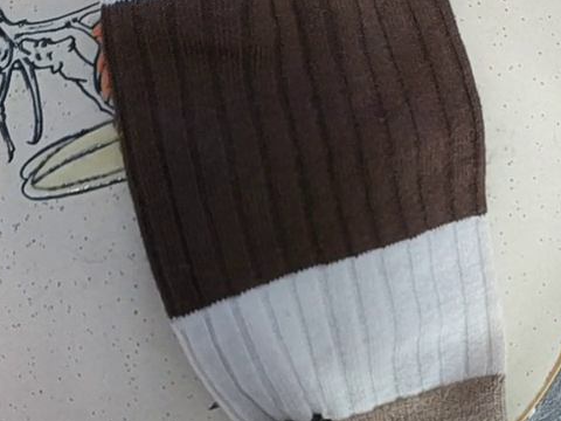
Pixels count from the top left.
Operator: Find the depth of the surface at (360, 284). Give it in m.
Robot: 0.089 m from the camera.
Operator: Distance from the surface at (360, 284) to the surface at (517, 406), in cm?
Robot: Somewhere around 6.3 cm.
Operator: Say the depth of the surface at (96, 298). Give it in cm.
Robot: The surface at (96, 298) sits about 8.2 cm away.
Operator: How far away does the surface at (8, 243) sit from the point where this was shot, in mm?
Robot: Its depth is about 77 mm.
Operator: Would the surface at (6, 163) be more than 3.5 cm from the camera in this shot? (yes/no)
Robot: Yes.
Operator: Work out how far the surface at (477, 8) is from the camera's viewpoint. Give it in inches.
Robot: The surface at (477, 8) sits about 3.3 in away.
